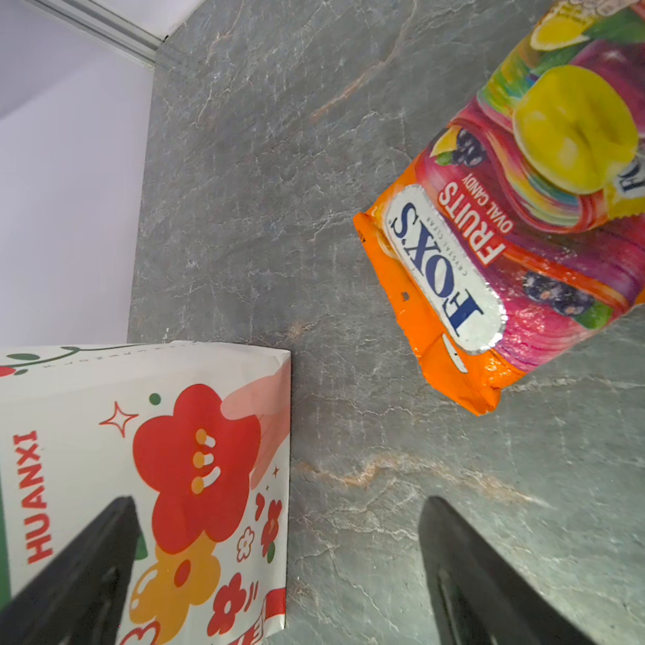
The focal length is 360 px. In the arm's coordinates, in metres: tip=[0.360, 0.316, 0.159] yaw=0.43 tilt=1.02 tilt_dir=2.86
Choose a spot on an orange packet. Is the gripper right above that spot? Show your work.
Orange packet: pixel (538, 223)
Going straight down, the gripper lands at: (491, 438)
Error right in the image ≈ 0.037 m
Error up in the image ≈ 0.089 m
Image right, in the arm's axes = (cos(yaw), sin(yaw)) = (cos(0.43), sin(0.43)) = (0.909, 0.417)
Image up, in the arm's axes = (-sin(yaw), cos(yaw)) = (-0.417, 0.909)
Move = error right × image right + error up × image up = 0.037 × (0.909, 0.417) + 0.089 × (-0.417, 0.909) = (-0.003, 0.096) m
Target = tip + move = (0.360, 0.316) + (-0.003, 0.096) = (0.357, 0.412) m
Length of the move = √((-0.003)² + 0.096²) = 0.096 m
Lined up (within 0.02 m)? 0.096 ≥ 0.02, so no
